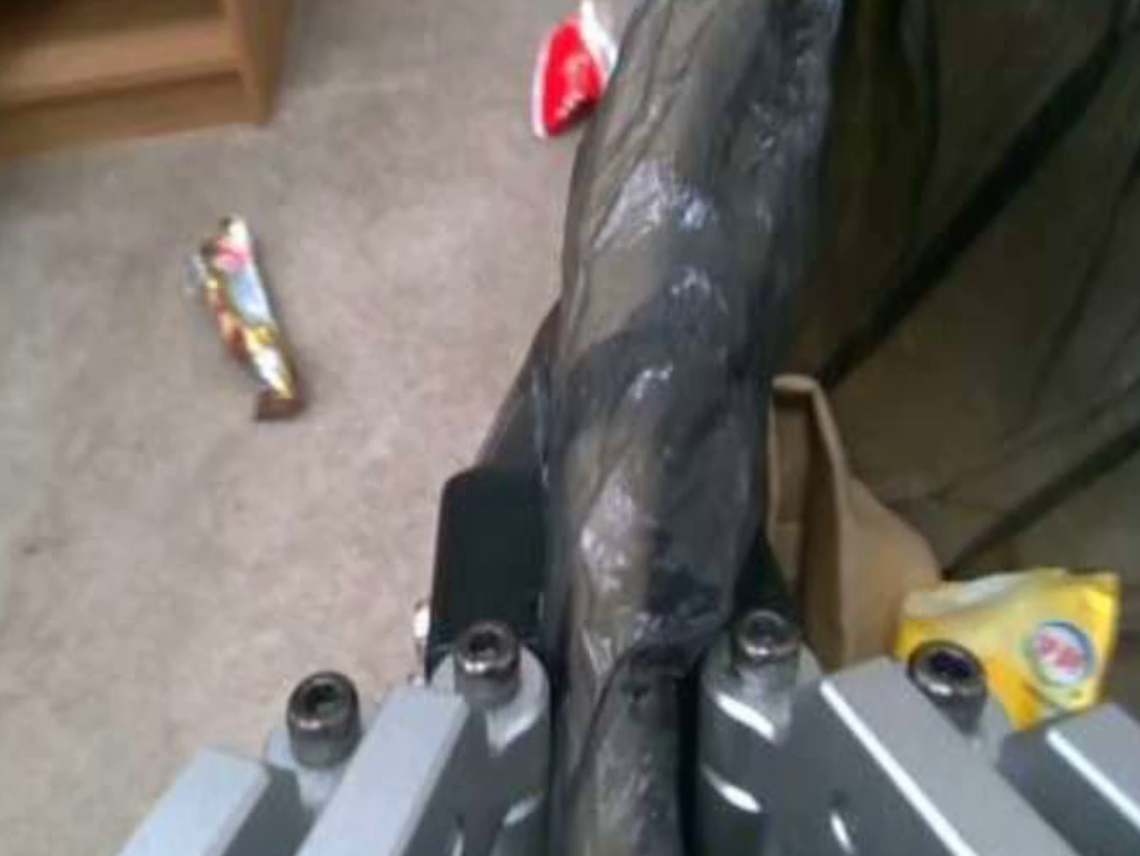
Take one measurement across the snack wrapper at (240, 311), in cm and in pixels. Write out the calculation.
Actual span ≈ 17.6 cm
Endpoints: (215, 232), (275, 418)
Apparent span = √((275 − 215)² + (418 − 232)²) = 195 px
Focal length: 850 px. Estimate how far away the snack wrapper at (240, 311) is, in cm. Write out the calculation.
Distance = focal length × actual span ÷ apparent span = 850 × 17.6 ÷ 195 = 76.7 cm
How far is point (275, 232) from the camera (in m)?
0.865
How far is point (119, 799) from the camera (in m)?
0.560
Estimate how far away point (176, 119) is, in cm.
97.6
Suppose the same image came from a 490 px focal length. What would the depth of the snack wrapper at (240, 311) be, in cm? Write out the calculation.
Distance = focal length × actual span ÷ apparent span = 490 × 17.6 ÷ 195 = 44.2 cm
